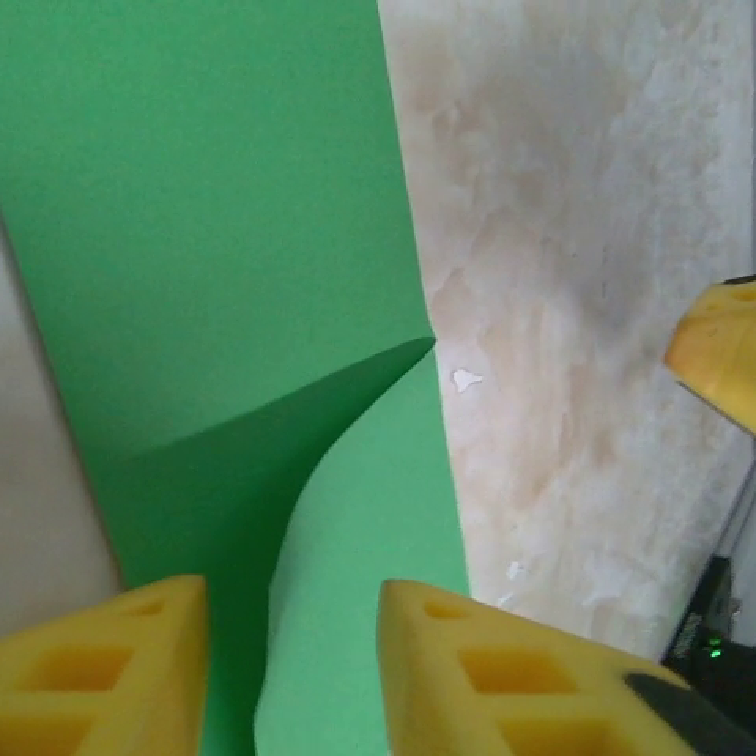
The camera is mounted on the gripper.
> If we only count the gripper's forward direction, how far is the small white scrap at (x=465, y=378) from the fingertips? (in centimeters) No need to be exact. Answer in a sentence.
Projected onto the approach axis, the distance from the fingertips to the small white scrap at (x=465, y=378) comes to 9 cm.
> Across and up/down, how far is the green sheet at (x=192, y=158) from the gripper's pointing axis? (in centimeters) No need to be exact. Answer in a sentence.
It's 2 cm to the left and 6 cm up in the gripper's frame.
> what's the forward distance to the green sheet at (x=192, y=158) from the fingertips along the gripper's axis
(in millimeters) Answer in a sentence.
The green sheet at (x=192, y=158) lies ahead of the gripper tips, along the gripper axis, by 43 mm.
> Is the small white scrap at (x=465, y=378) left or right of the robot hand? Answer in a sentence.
The small white scrap at (x=465, y=378) is positioned to the gripper's right.
